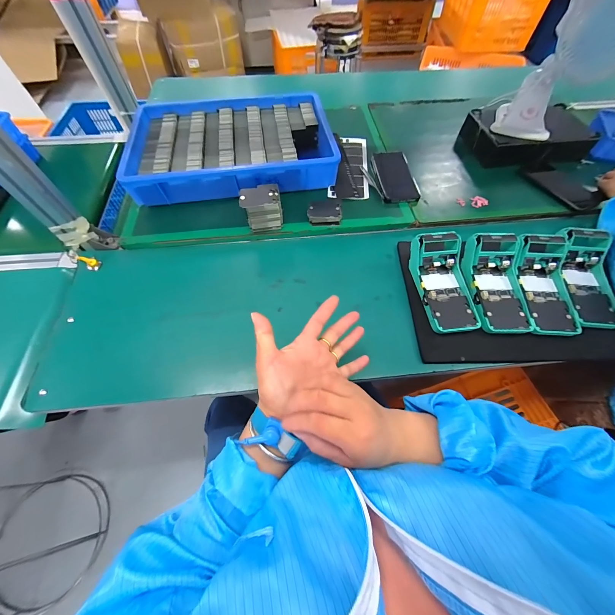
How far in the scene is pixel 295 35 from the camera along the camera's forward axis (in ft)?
6.07

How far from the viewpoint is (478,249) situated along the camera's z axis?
456mm

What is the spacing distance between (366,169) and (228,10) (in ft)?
6.20

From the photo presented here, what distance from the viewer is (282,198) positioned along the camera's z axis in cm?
57.2

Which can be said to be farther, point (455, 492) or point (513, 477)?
point (513, 477)

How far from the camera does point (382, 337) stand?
448 millimetres

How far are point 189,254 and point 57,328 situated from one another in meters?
0.25

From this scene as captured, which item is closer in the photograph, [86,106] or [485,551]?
[485,551]

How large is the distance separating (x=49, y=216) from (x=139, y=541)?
0.50m

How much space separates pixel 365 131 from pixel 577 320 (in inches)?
25.27

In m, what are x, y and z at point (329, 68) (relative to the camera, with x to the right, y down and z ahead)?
(0.152, -1.640, 1.832)

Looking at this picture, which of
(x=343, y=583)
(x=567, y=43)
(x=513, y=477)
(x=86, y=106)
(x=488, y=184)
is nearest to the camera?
(x=343, y=583)

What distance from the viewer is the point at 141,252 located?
20.93 inches

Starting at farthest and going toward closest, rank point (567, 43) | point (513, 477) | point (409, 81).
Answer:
point (409, 81) > point (567, 43) > point (513, 477)

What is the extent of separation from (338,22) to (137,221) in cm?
179.6

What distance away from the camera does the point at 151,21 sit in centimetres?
174.4

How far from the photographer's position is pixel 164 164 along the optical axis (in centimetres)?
54.9

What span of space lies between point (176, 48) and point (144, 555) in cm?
258.4

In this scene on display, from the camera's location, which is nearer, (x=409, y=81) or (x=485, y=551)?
(x=485, y=551)

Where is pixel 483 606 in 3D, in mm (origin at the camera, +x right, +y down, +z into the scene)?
(101, 171, 153)

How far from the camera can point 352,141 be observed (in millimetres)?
686

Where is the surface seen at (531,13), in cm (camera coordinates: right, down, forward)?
(118.6, -155.8, 141.5)

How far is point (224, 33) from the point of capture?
1702mm
